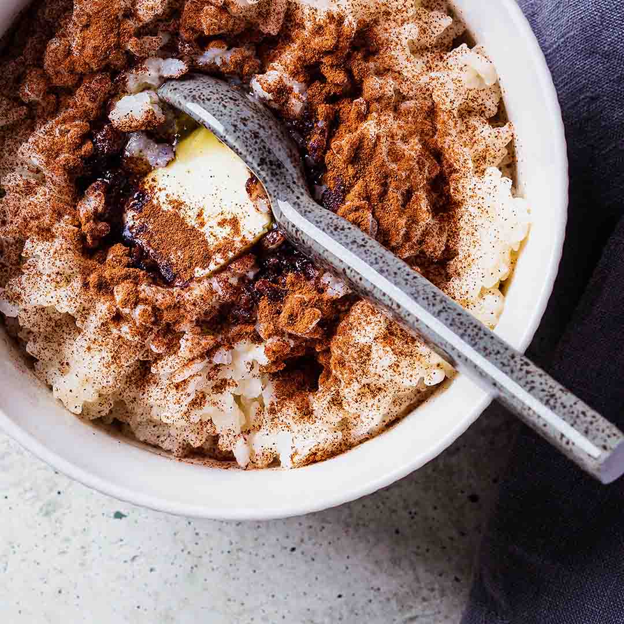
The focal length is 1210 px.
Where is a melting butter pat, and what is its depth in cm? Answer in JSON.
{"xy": [197, 210], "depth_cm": 25.5}
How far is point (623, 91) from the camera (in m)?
0.27
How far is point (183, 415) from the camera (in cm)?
25.6
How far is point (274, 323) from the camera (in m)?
0.25
